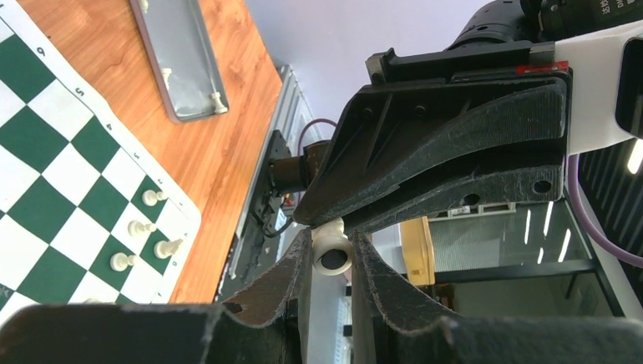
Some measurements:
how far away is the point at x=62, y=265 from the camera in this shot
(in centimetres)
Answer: The camera is 27.8 cm from the point at x=62, y=265.
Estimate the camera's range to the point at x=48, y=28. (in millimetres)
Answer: Looks like 301 mm.
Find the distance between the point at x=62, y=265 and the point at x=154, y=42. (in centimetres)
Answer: They're about 25.6 cm apart.
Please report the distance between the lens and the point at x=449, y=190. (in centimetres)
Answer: Depth: 17.0 cm.
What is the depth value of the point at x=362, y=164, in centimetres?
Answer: It's about 17.1 cm away.
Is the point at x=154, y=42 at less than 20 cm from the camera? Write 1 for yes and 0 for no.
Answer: 0
